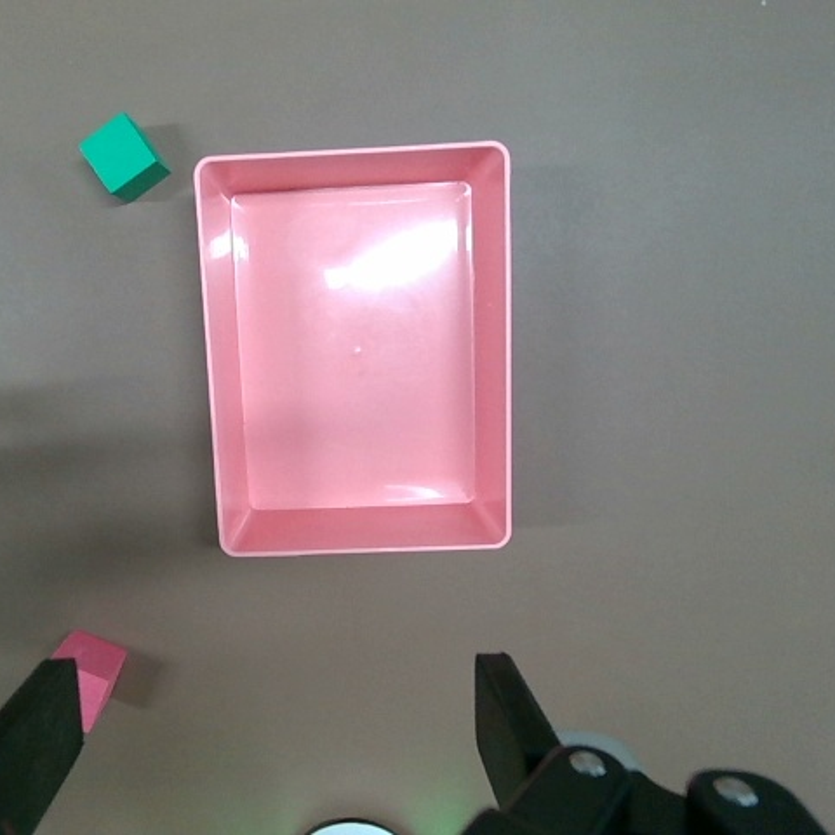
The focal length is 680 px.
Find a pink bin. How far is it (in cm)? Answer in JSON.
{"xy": [359, 265], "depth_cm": 62.4}
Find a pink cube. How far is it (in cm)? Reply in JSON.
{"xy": [100, 660], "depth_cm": 66.8}
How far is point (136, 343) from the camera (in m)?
0.64
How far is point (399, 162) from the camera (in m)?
0.55
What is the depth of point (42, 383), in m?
0.65
